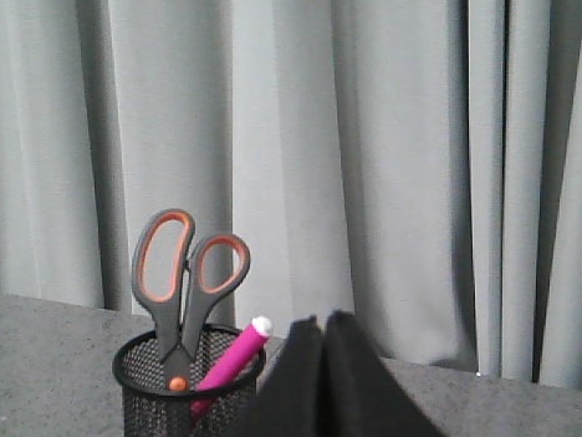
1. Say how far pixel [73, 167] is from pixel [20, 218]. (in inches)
4.8 in
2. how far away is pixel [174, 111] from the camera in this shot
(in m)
0.602 m
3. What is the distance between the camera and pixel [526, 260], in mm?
530 mm
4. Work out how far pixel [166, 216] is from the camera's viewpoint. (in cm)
42.4 cm
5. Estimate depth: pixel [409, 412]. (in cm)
7.8 cm
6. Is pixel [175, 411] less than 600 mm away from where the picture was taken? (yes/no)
Yes
